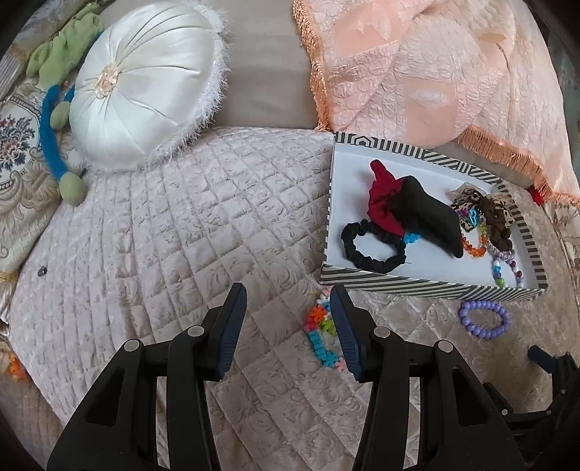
Which one's further back, the spot at (241, 210) or the spot at (169, 296)?
the spot at (241, 210)

How far off is the spot at (348, 130) from whoever took this picture, in cm?
36.5 cm

depth from camera for the spot at (447, 336)
(in cm)
15.5 cm

I want to know how far the spot at (416, 287) is from the camera. (in cm)
16.6 cm

Which of the spot at (109, 266) or the spot at (264, 78) is the shorter distance from the camera?
the spot at (109, 266)

